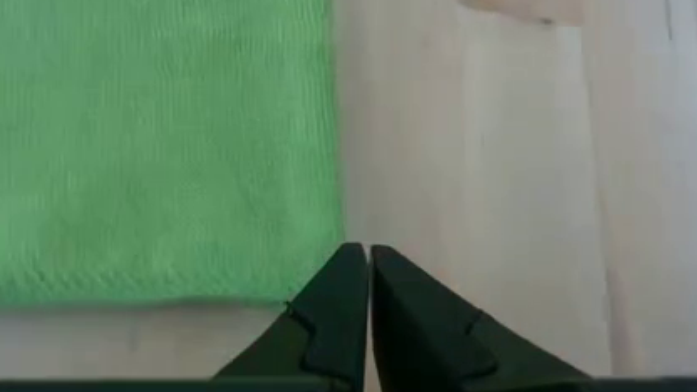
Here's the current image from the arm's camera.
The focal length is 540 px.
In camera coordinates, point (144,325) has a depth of 13 centimeters.
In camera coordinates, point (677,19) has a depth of 19 centimeters.
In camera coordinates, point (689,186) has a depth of 17 centimeters.
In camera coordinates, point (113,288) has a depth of 12 centimeters.
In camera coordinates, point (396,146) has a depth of 15 centimeters.
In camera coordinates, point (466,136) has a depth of 16 centimeters.
